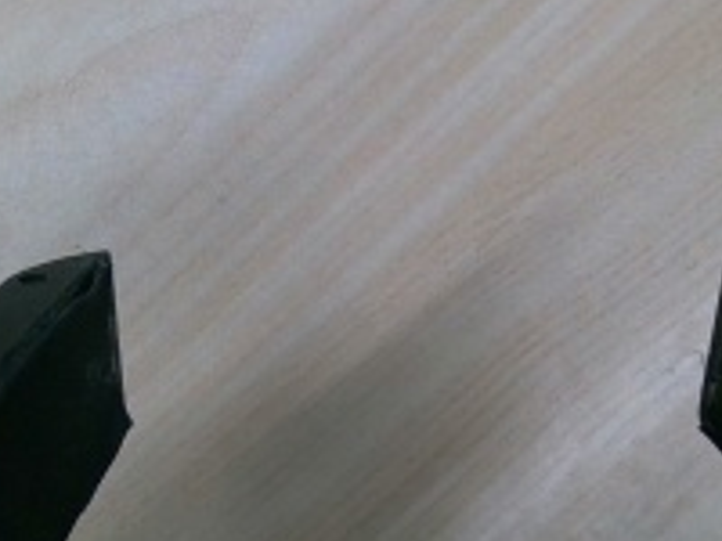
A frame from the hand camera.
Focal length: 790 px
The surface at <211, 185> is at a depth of 0.142 meters.
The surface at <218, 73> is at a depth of 0.144 meters.
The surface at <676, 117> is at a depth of 0.149 meters.
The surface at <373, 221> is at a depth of 0.143 meters.
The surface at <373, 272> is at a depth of 0.142 meters.
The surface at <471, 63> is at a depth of 0.148 meters.
